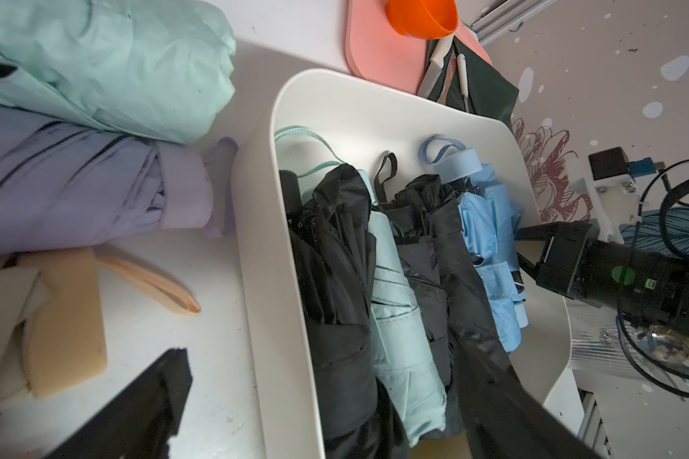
To be level with the black umbrella at column 335, row 282, the gripper must still advance 4 cm.
